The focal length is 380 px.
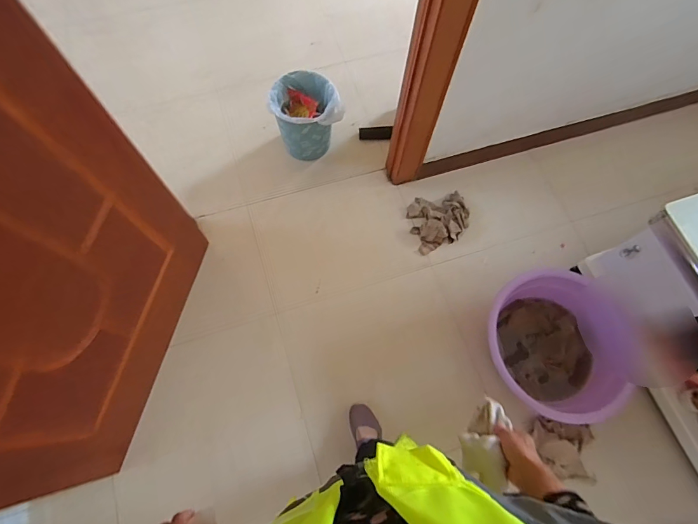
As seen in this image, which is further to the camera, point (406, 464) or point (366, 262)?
point (366, 262)

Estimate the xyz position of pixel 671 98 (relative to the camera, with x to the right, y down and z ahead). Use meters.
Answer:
(1.285, -0.651, 1.533)

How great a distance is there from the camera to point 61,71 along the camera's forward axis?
2.247ft

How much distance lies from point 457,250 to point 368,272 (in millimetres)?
354

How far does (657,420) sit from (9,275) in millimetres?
1796

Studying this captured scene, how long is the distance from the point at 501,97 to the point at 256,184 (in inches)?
40.59

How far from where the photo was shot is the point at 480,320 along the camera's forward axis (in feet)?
4.53

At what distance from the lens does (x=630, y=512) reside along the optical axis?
4.065 ft

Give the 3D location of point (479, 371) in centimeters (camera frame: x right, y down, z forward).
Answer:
(45.1, 38.0, 133.3)

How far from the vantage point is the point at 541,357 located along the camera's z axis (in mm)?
1319

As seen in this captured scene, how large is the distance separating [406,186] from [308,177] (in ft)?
1.43

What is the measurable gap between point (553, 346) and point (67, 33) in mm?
2640

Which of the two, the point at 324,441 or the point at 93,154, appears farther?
the point at 324,441

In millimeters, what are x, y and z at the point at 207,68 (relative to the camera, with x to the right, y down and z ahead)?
(-708, -968, 1924)

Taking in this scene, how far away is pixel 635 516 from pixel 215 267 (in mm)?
1634

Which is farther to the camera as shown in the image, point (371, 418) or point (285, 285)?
point (285, 285)

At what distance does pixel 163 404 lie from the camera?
1.28 meters

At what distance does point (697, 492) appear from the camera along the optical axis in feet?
3.94

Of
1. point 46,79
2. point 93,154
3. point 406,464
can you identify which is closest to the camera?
point 406,464

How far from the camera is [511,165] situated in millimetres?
1567

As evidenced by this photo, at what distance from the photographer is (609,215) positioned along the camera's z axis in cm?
155.1

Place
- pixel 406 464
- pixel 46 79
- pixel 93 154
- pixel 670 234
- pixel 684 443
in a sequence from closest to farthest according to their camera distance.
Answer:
pixel 406 464
pixel 46 79
pixel 93 154
pixel 670 234
pixel 684 443

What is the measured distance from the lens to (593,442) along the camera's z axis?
1281 millimetres
